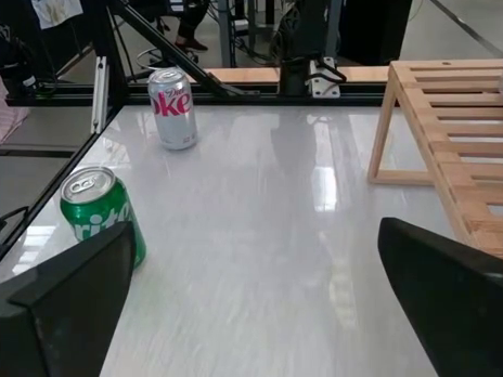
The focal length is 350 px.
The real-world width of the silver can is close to 6.4 cm.
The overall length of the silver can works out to 13.1 cm.
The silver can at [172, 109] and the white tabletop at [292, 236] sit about 27.1 cm from each other.
